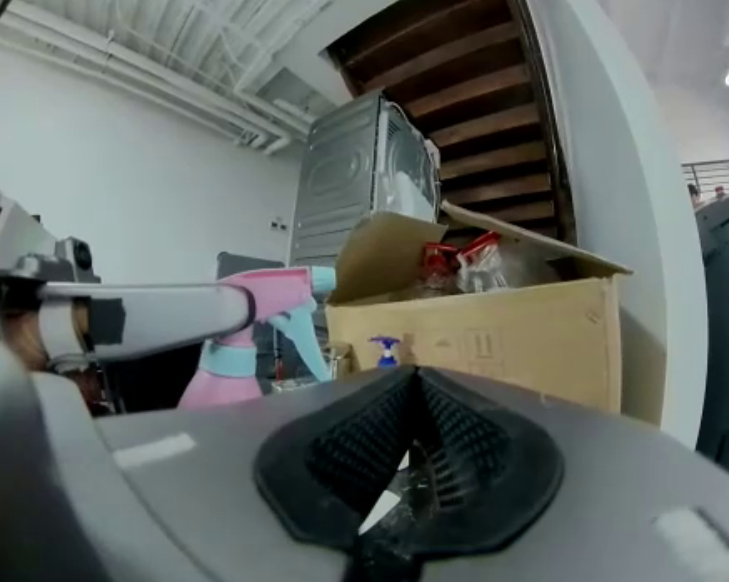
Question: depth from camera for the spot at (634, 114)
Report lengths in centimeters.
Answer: 26.8

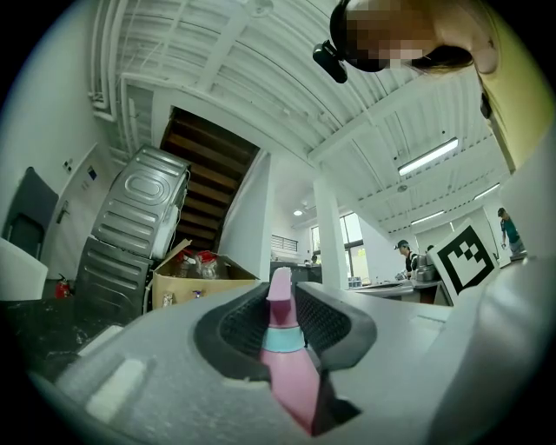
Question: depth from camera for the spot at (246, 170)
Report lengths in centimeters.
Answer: 185.4

